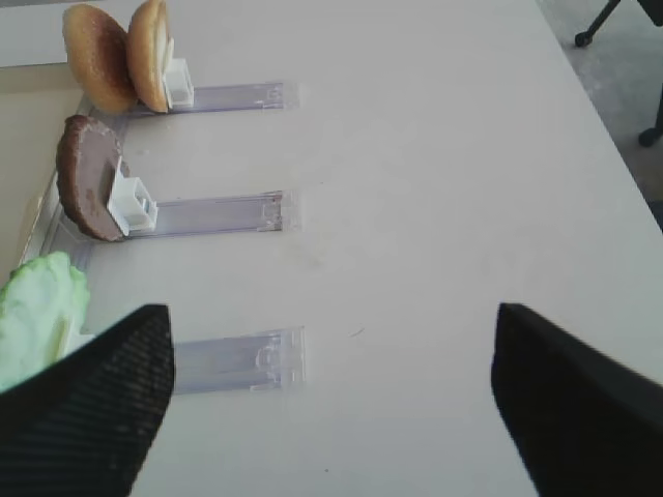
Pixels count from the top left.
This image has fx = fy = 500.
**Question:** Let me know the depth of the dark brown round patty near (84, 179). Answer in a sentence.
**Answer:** It's roughly 33.6 cm from the lens.

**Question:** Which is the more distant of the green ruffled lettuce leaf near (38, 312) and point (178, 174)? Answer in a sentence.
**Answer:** Point (178, 174) is more distant.

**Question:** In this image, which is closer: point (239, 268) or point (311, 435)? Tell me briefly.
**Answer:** Closer: point (311, 435)

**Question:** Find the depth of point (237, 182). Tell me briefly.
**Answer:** About 43.0 cm from the camera.

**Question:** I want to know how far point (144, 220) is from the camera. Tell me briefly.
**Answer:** Maybe 39.0 cm.

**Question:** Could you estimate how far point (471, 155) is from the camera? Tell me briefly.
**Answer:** Somewhere near 44.1 cm.

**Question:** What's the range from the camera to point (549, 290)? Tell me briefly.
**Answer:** Somewhere near 35.8 cm.

